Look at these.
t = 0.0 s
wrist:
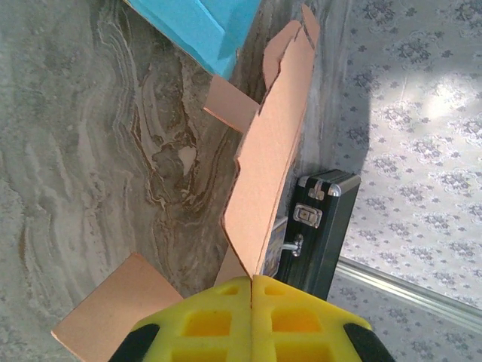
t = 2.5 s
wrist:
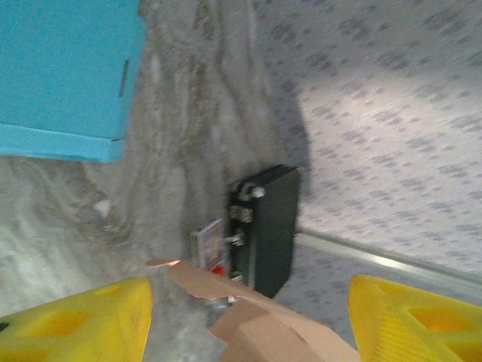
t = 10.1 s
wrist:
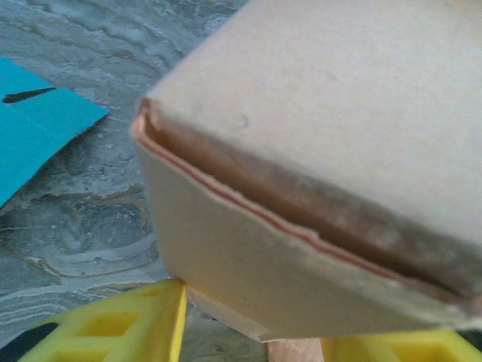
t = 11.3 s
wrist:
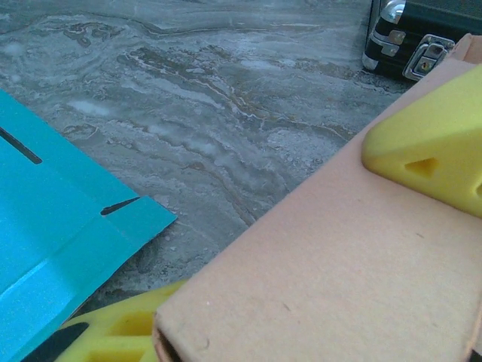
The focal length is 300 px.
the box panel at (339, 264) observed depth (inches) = 2
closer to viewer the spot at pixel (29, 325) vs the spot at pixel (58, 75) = spot at pixel (29, 325)
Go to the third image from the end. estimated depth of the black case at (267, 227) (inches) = 23
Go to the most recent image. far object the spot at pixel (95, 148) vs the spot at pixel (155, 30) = spot at pixel (155, 30)
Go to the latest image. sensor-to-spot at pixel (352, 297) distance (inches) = 2
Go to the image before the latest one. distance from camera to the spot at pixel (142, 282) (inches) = 4
